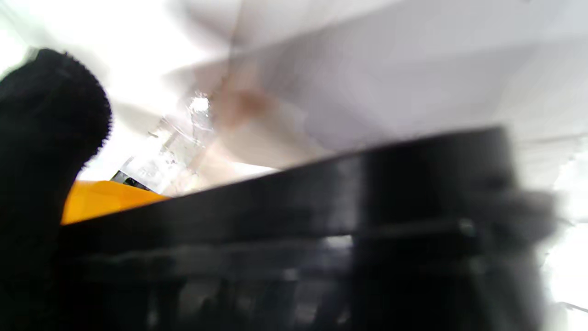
1. What's the depth of pixel (385, 134) in this frame?
About 105 millimeters.
2. What's the depth of pixel (134, 128) in this frame?
About 283 millimeters.
3. What's the depth of pixel (196, 39) in this frame?
About 112 millimeters.
4. What's the depth of pixel (112, 59) in this frame?
About 167 millimeters.
5. What's the depth of pixel (91, 17) in this frame?
About 136 millimeters.
